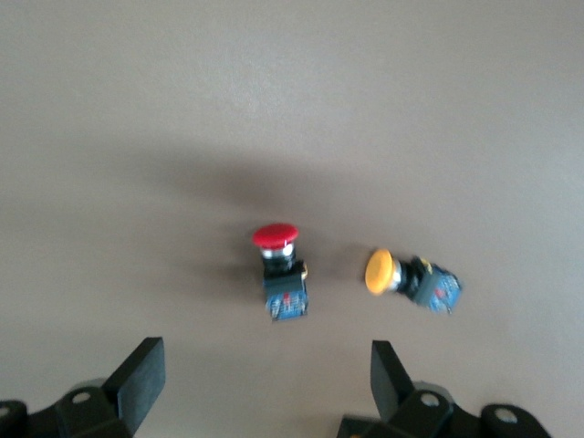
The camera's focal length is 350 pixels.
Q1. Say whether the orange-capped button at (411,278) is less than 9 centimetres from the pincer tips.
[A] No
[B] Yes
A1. [A]

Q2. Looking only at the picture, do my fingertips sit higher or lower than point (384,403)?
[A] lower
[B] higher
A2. [B]

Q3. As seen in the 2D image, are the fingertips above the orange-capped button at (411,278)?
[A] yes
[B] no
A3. [B]

